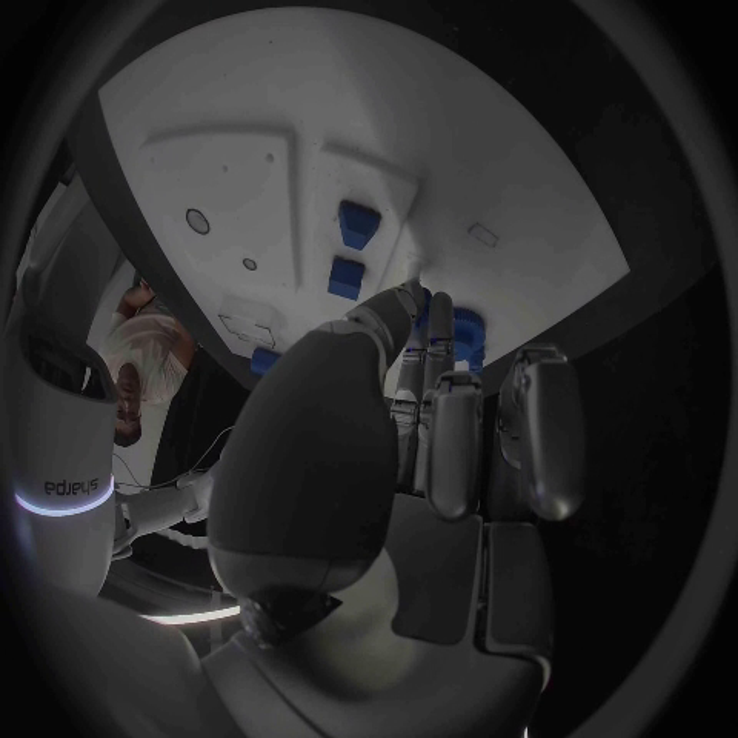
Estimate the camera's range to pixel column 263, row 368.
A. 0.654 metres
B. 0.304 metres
B
